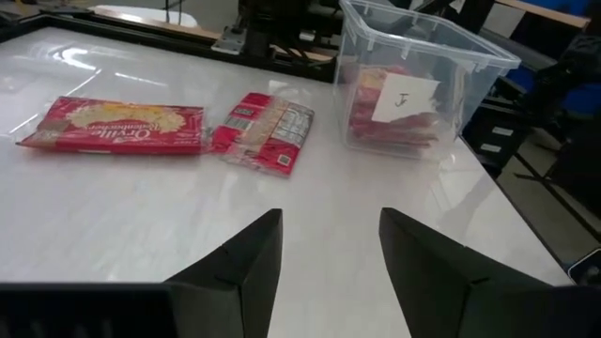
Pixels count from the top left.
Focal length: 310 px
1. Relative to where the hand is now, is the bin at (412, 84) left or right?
Right
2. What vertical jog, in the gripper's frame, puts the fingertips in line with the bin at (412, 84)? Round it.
Up by 3 cm
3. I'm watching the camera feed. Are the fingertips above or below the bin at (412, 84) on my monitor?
Below
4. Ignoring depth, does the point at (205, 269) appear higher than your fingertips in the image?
No
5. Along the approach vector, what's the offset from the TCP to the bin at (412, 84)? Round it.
26 cm
